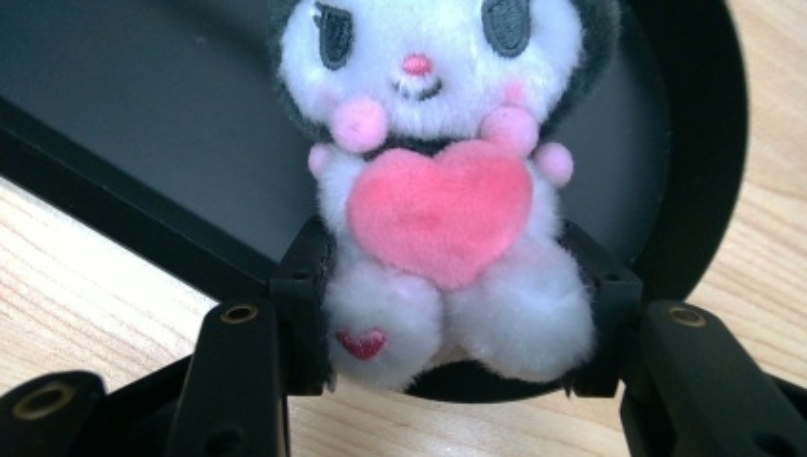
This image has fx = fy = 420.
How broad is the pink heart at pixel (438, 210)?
3.0 centimetres
